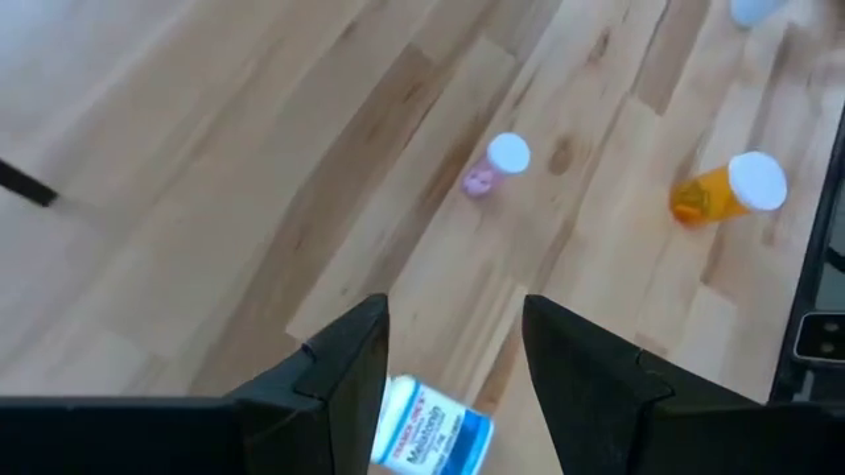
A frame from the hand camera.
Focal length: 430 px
Relative to the gripper, which way, left or right in the camera view, is the white cap at [755, 172]'s sideways misalignment? right
If the white cap at [755, 172] is struck on the side facing away from the pinkish bottle at [506, 160], which way does it get knocked from the camera's view, right or left? left
